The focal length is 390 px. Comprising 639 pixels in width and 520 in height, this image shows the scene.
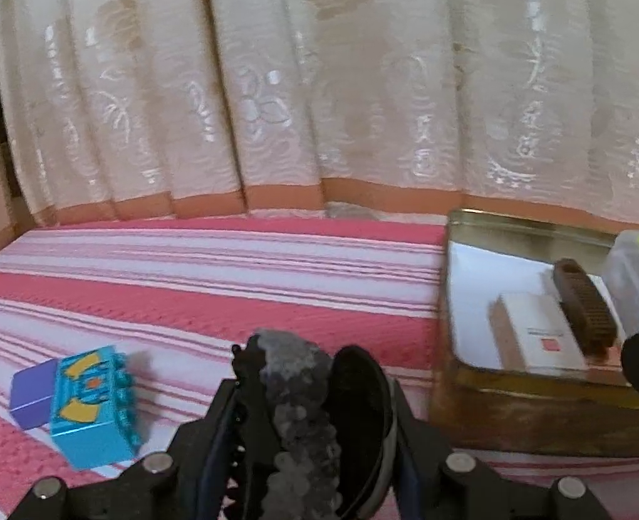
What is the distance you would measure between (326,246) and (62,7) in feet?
1.48

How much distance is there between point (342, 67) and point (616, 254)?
0.33 meters

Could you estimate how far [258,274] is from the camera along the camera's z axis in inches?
12.92

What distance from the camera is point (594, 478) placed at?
133mm

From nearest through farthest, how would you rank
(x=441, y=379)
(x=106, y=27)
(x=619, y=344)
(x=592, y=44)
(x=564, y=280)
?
(x=441, y=379) < (x=619, y=344) < (x=564, y=280) < (x=592, y=44) < (x=106, y=27)

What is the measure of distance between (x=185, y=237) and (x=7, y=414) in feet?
0.88

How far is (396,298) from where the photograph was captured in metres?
0.29

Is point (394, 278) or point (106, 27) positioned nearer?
point (394, 278)

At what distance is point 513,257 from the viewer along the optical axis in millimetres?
311

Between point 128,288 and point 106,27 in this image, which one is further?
point 106,27

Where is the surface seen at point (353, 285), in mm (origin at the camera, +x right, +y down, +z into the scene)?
(27, 20, 307)

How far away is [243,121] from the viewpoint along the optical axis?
1.239ft

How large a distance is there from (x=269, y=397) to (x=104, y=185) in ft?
1.56

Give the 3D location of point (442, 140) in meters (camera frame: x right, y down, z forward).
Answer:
(0.124, -0.123, 0.363)

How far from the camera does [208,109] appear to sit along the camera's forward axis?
37.9 centimetres

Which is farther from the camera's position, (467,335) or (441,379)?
(467,335)

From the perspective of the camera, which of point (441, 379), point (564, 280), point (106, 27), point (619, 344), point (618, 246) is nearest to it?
point (618, 246)

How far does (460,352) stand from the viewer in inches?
8.75

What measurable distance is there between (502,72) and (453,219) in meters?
0.17

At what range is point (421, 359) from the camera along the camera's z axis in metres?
0.23

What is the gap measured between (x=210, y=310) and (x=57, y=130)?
364 mm

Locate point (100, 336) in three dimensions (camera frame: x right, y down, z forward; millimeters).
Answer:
(-167, 55, 255)

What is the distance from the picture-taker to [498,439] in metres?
0.16
